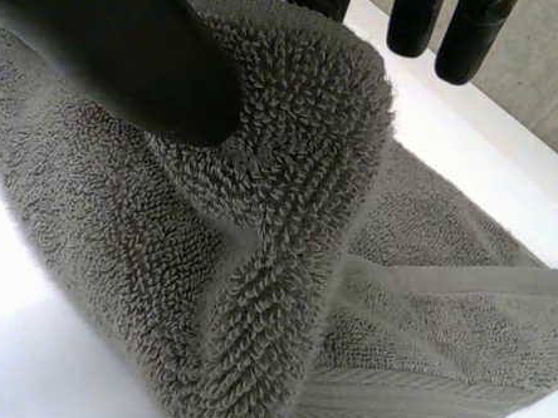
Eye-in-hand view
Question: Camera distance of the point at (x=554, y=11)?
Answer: 61.1 centimetres from the camera.

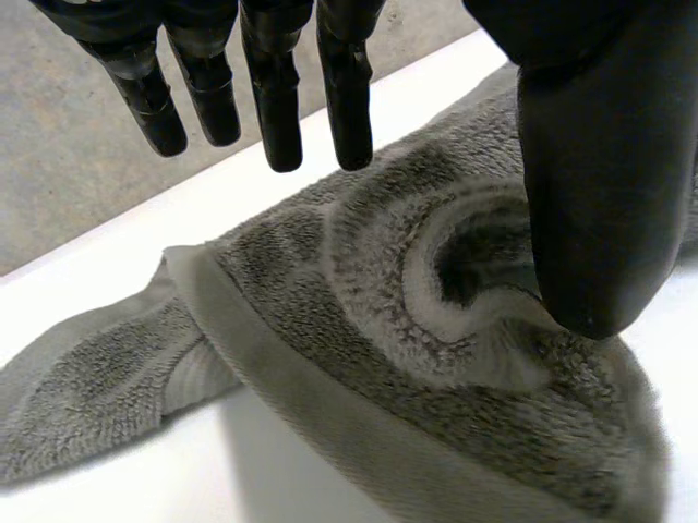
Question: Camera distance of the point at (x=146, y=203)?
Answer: 60.6 centimetres from the camera.

